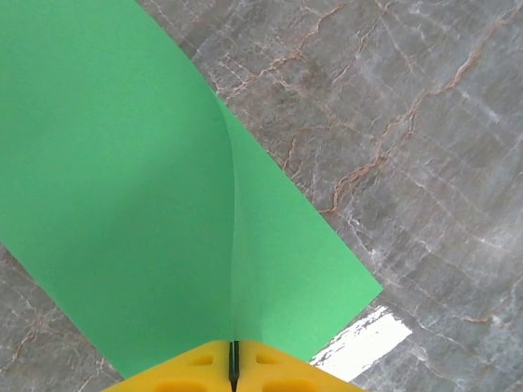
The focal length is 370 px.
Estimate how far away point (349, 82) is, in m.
0.147
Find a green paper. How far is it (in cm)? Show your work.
Location: (87, 141)
Endpoints: (26, 267), (216, 97)
Size in pixels = sqrt((216 - 26)^2 + (267 - 97)^2) = 255 px
Actual size: about 9.5 cm
Distance from the camera = focal length * actual size / size in pixels = 370 * 9.5 / 255 = 13.8 cm
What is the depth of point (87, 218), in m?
0.134
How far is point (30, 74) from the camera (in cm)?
13.5
